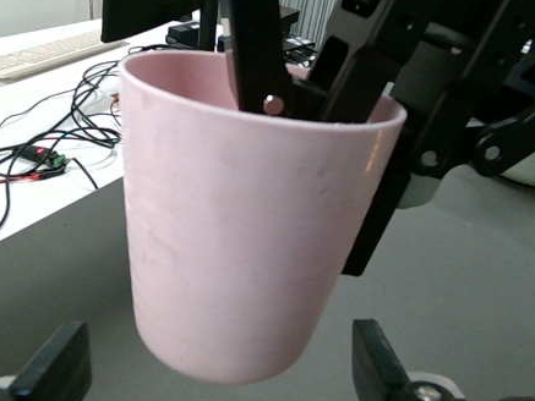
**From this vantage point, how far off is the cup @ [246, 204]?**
Its depth is about 127 mm.

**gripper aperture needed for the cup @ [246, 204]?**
Roughly 72 mm.

